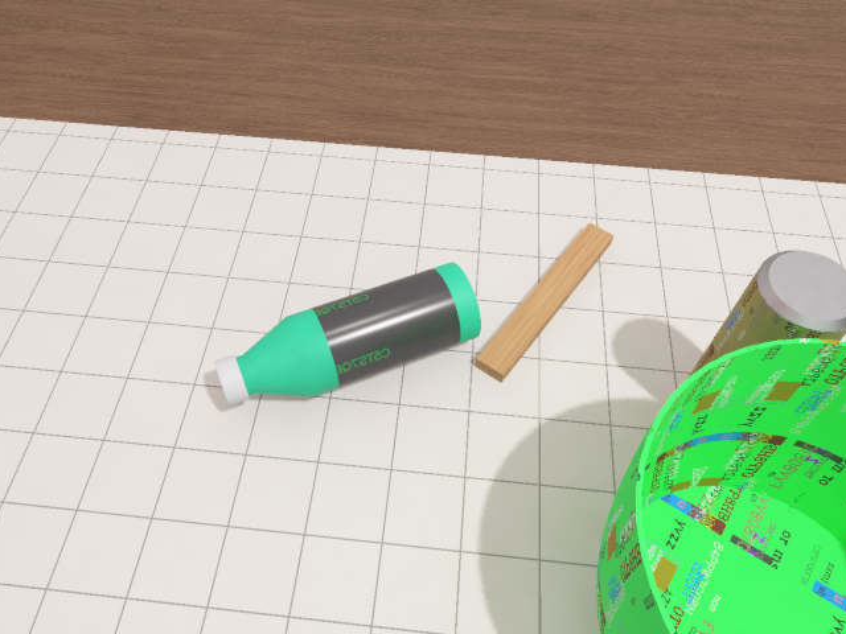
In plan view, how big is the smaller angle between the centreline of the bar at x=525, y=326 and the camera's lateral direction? 54°
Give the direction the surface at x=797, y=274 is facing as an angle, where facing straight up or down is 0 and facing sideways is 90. 0°
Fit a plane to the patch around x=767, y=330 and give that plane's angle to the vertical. 0°
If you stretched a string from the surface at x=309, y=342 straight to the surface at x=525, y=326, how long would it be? 15.5 centimeters
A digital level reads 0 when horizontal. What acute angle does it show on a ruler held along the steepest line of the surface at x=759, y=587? 0°
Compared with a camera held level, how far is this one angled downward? 55°
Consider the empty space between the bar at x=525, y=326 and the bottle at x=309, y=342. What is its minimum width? 0.9 centimeters
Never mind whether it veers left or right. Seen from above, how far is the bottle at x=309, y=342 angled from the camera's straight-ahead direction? 64°
